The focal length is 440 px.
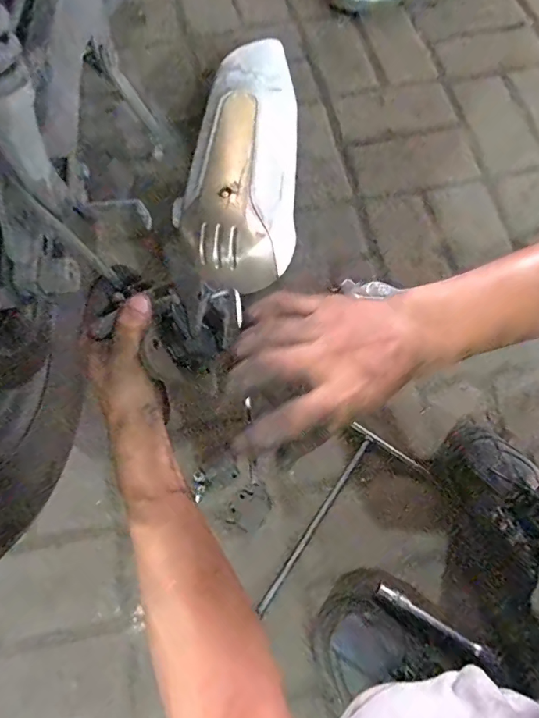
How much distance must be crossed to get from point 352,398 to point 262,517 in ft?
1.234

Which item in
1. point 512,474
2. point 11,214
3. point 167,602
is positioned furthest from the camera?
point 512,474

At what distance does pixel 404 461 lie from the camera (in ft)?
1.873

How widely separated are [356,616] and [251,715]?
0.855 ft

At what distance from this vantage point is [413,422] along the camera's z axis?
1.945ft

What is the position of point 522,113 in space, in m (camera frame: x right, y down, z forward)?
(0.430, -0.417, 0.748)

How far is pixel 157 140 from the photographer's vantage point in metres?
0.758

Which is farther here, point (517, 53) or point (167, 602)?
point (517, 53)

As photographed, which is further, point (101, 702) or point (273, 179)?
point (273, 179)

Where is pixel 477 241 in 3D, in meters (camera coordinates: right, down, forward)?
(0.327, -0.185, 0.693)

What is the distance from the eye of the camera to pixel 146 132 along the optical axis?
2.456 ft

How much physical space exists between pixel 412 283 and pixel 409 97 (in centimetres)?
38.0

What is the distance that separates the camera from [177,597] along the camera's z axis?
0.272 m

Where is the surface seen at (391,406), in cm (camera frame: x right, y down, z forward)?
(16.5, 6.4, 59.6)

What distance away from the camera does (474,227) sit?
2.290 ft

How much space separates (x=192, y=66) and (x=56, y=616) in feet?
2.994

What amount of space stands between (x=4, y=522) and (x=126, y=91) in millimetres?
591

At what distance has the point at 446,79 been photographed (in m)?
0.787

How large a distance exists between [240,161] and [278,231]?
11.9cm

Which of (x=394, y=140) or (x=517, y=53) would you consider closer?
(x=394, y=140)

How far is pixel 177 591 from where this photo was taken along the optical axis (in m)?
0.273

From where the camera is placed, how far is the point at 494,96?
2.528 feet

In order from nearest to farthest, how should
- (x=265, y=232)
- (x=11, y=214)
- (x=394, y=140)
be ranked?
1. (x=11, y=214)
2. (x=265, y=232)
3. (x=394, y=140)
